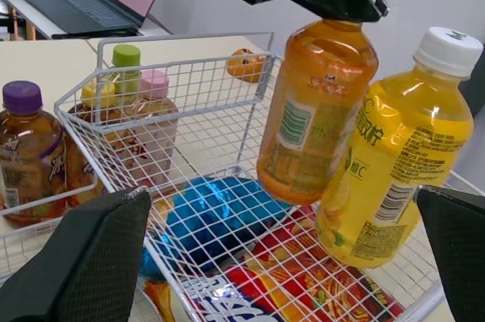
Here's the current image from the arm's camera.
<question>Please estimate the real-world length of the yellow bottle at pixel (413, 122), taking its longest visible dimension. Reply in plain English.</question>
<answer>The estimated length of the yellow bottle at pixel (413, 122) is 6.1 inches.</answer>
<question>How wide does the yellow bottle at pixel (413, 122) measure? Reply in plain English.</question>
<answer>The yellow bottle at pixel (413, 122) is approximately 2.2 inches in width.</answer>
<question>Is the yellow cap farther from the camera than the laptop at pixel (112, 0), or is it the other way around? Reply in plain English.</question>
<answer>Seen from the camera, of the yellow cap and the laptop at pixel (112, 0) the further one is the laptop.</answer>
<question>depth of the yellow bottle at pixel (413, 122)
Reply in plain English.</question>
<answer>In this image, the depth of the yellow bottle at pixel (413, 122) is roughly 7.9 inches.</answer>
